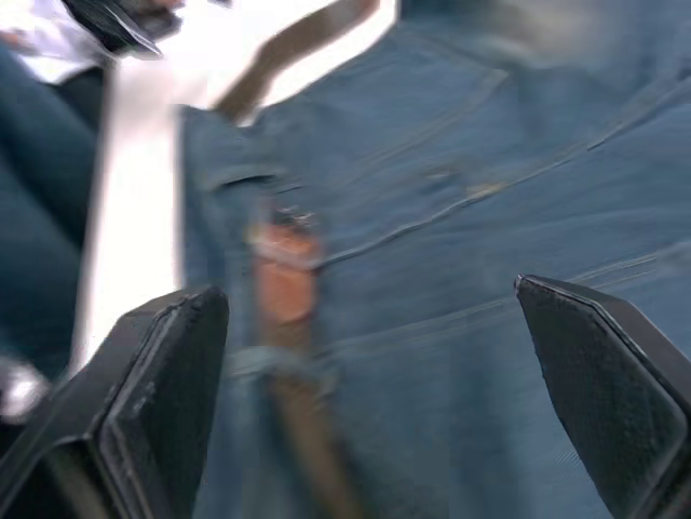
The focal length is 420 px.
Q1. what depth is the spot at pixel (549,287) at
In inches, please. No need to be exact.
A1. 3 inches from the camera.

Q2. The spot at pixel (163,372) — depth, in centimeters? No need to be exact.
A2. 6 centimeters from the camera.

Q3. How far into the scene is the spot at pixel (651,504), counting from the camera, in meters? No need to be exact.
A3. Approximately 0.06 meters.

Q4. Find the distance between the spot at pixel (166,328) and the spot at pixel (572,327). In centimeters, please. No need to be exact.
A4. Roughly 7 centimeters in a straight line.

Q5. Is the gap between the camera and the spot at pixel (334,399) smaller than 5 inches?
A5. no

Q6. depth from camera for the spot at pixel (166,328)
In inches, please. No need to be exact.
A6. Depth: 3 inches.

